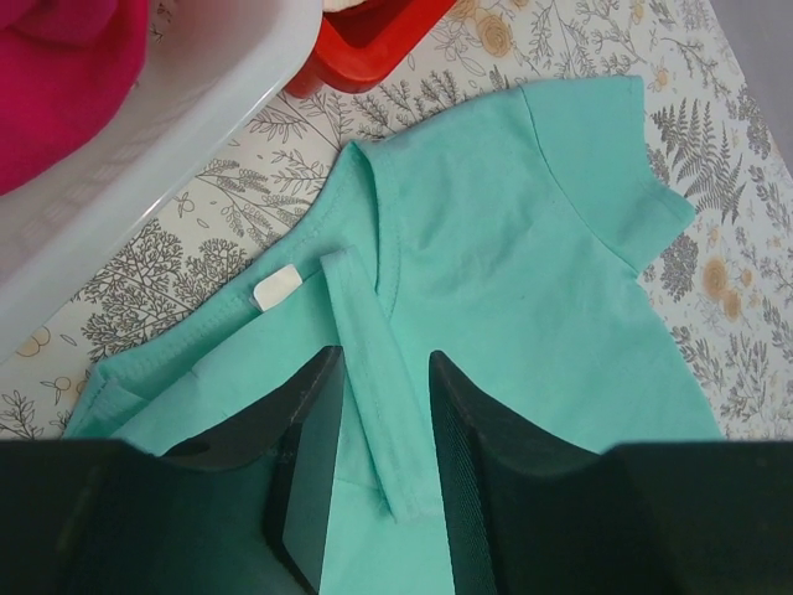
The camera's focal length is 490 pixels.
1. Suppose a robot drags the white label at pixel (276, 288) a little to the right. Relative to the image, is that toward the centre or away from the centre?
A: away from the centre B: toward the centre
B
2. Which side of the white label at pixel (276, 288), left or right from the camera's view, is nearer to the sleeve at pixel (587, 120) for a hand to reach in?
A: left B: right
B
